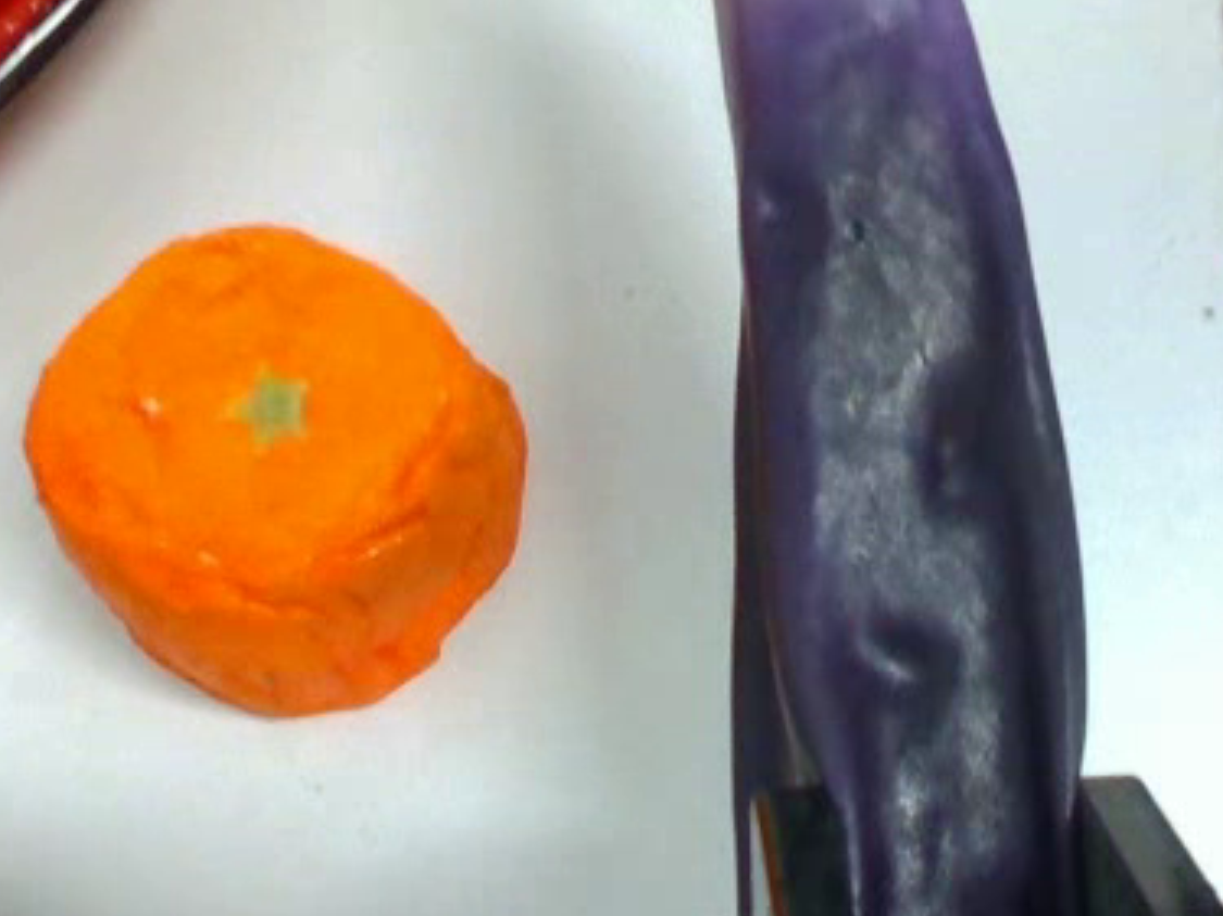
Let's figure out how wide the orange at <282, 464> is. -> Around 63 millimeters across.
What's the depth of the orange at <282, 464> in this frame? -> 236 millimeters from the camera.
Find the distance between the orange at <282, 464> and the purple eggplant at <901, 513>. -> About 80 millimeters, straight-line.
